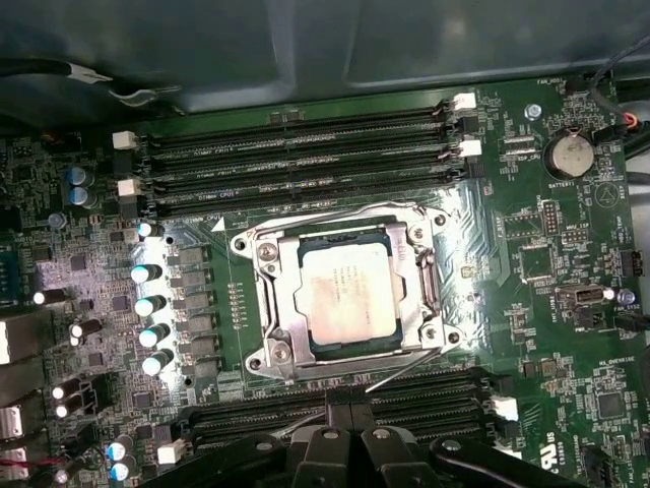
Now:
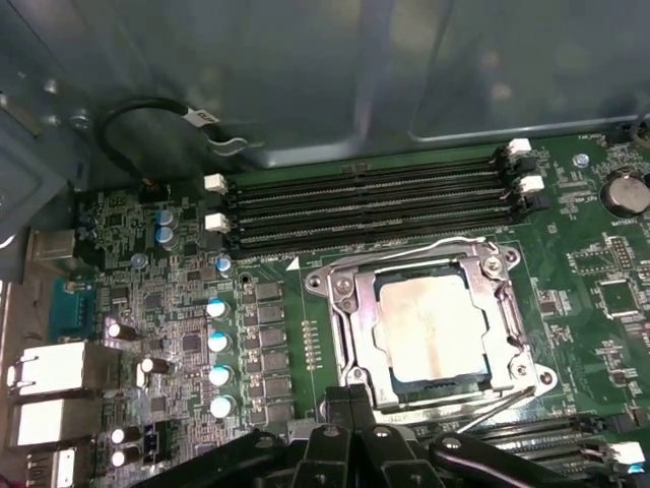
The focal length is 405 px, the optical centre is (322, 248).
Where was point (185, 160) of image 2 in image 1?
[92, 106]
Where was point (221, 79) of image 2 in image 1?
[102, 40]
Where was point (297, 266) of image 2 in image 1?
[222, 228]
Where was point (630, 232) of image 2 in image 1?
[564, 195]
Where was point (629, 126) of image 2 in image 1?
[592, 74]
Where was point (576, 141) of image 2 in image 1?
[533, 87]
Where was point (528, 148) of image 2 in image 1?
[473, 105]
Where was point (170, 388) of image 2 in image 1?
[105, 345]
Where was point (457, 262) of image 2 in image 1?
[383, 228]
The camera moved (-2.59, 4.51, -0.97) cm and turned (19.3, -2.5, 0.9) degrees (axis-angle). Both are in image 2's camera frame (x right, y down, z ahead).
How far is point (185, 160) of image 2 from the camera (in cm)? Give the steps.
In image 1: (92, 106)
Lens distortion: small
Corrected for the turn = (92, 106) rotated by (-19.3, 2.5, -0.9) degrees = (126, 253)
Parallax in y = 253 - 160 = 93 px
Pixels from centre = 253 - 248 = 5 px
Depth = (focal length * move down - pixels from centre * move ahead) / parallax = (405 * 4.51 - 5 * (-0.97)) / 93 = (1826.55 - (-4.85)) / 93 = 1831.4 / 93 = 19.7 cm
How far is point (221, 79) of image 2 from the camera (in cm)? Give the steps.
In image 1: (102, 40)
Lens distortion: small
Corrected for the turn = (102, 40) rotated by (-19.3, 2.5, -0.9) degrees = (143, 197)
Parallax in y = 197 - 79 = 118 px
Pixels from centre = 197 - 248 = -51 px
Depth = (focal length * move down - pixels from centre * move ahead) / parallax = (405 * 4.51 - (-51) * (-0.97)) / 118 = (1826.55 - 49.47) / 118 = 1777.08 / 118 = 15.1 cm
